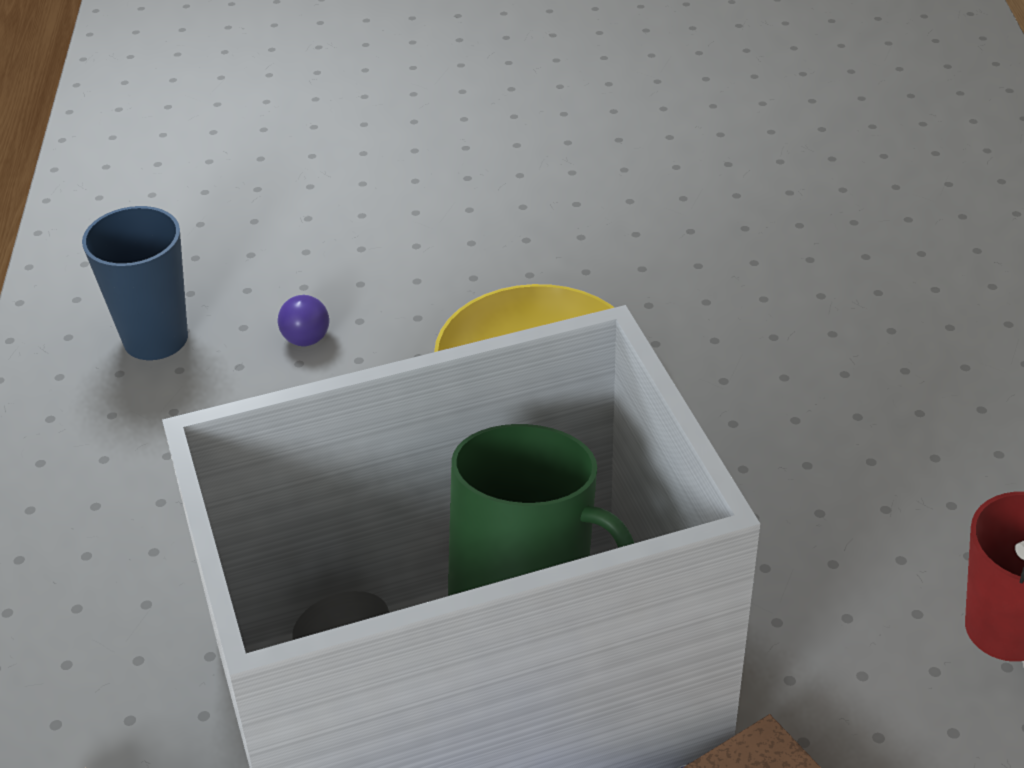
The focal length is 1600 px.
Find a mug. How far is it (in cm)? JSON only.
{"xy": [518, 528], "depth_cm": 93.4}
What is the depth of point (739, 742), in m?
0.997
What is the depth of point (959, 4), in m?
1.712
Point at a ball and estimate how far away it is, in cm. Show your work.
Position in the image: (303, 320)
Edges: (277, 320), (328, 320)
Apparent size = 328 − 277 = 51 px
Actual size ≈ 4.2 cm
Depth = focal length × actual size / apparent size = 1600 × 4.2 / 51 = 131.8 cm
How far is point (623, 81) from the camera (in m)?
1.620
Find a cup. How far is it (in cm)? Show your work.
Position in the image: (144, 284)
Edges: (120, 209), (177, 351)
Apparent size = √((177 − 120)² + (351 − 209)²) = 153 px
Actual size ≈ 12.5 cm
Depth = focal length × actual size / apparent size = 1600 × 12.5 / 153 = 130.7 cm
